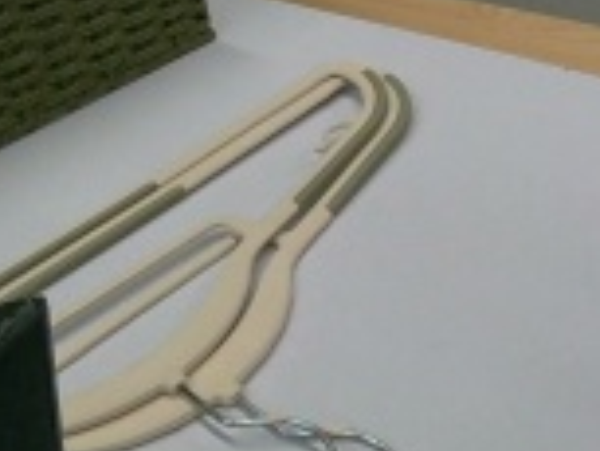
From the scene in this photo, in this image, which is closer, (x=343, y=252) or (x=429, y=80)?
(x=343, y=252)

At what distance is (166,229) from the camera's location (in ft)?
1.302

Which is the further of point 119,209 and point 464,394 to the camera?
point 119,209

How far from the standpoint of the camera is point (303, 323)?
0.327 meters

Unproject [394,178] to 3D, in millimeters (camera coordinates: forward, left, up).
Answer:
(399, -44, 22)

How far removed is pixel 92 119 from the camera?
50.0cm

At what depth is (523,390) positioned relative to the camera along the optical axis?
28.1 cm

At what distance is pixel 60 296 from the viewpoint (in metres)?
0.370

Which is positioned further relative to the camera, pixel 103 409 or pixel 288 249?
pixel 288 249

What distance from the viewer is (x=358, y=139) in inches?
16.36

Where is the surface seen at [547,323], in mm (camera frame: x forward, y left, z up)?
(304, -90, -36)

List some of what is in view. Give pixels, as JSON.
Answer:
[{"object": "stacked hangers", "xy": [241, 264]}]

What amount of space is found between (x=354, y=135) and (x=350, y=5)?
8.95 inches

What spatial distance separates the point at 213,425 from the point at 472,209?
14.9 cm

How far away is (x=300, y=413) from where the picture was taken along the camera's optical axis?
0.290m

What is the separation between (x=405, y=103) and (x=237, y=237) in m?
0.121

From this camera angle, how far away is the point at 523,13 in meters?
0.566

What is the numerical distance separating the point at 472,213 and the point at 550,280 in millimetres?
54
